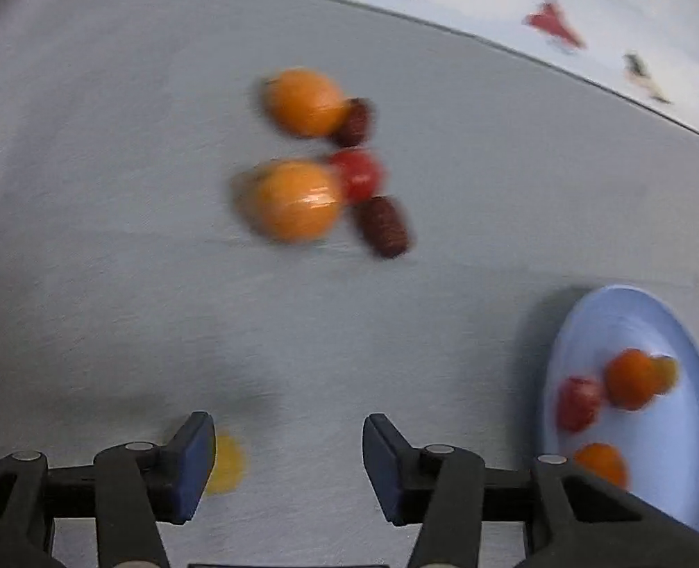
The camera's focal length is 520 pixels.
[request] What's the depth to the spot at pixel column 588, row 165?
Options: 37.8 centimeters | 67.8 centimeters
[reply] 37.8 centimeters
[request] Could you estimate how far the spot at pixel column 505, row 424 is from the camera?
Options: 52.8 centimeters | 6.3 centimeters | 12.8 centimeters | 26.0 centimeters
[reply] 26.0 centimeters
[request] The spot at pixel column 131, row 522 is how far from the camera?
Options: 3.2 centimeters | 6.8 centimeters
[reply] 6.8 centimeters
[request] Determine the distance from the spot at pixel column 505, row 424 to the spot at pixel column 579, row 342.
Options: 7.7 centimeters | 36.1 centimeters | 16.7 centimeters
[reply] 7.7 centimeters
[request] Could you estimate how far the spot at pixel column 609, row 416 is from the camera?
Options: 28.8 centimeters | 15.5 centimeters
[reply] 28.8 centimeters
